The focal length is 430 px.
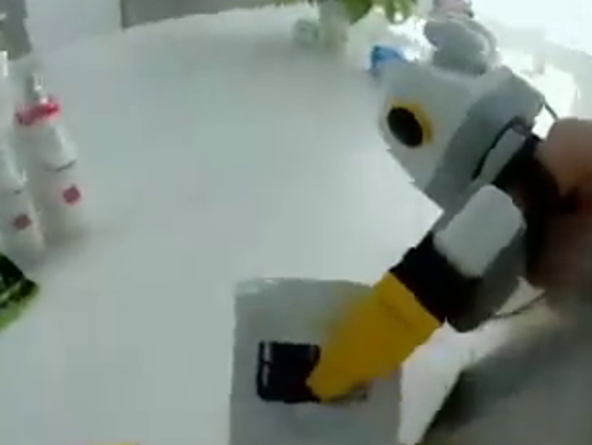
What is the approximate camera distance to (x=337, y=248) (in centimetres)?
40.4

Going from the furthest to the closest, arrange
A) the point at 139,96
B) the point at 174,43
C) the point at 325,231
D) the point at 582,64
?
the point at 582,64 → the point at 174,43 → the point at 139,96 → the point at 325,231

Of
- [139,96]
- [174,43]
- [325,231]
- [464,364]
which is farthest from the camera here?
[174,43]

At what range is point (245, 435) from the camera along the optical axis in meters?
0.137

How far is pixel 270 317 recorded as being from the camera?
15.3cm

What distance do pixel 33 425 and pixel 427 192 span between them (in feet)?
0.928

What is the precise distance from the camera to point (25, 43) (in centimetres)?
212.2

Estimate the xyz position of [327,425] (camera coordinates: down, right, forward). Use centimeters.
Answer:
(7.2, 1.2, 14.2)

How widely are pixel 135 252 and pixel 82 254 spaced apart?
2.01 inches

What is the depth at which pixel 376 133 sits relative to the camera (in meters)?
0.625

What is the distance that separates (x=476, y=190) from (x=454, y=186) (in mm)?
56

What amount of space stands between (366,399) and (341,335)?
0.028 meters

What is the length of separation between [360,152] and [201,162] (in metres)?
0.210

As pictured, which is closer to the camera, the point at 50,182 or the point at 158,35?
the point at 50,182

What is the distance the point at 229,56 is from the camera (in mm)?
894

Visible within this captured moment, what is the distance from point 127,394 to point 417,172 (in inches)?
8.98

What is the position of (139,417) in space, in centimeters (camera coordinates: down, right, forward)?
(12.4, -10.0, 24.4)

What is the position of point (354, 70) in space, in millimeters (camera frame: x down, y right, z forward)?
(-330, 128, 892)

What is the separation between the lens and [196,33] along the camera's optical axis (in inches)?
42.66

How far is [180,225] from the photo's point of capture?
1.325 feet

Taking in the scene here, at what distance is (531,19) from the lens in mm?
1847

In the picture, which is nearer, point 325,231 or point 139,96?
point 325,231
